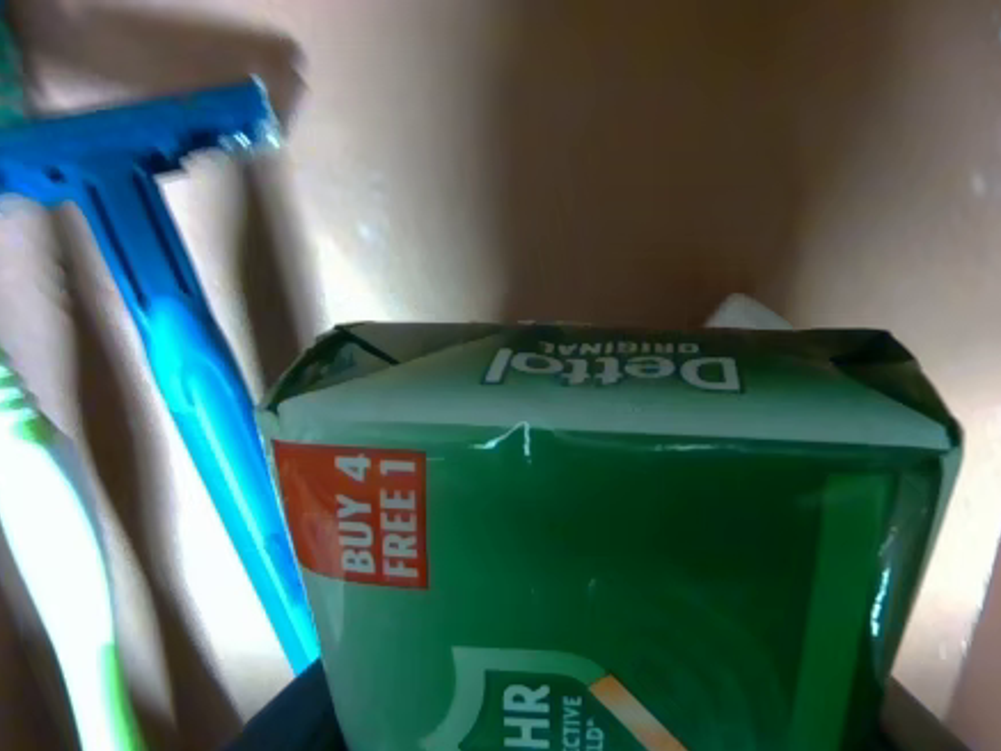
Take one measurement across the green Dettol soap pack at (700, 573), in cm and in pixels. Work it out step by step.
Actual span ~ 5.0 cm
Edge pixels: (303, 573), (924, 573)
Apparent span = 924 - 303 = 621 px
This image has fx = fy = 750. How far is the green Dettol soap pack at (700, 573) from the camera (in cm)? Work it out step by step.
Distance = focal length * actual span / apparent span = 750 * 5.0 / 621 = 6.0 cm
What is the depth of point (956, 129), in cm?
10.8
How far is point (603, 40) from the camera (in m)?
0.10
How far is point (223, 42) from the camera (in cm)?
10.1
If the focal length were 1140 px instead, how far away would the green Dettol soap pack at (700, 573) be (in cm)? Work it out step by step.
Distance = focal length * actual span / apparent span = 1140 * 5.0 / 621 = 9.2 cm
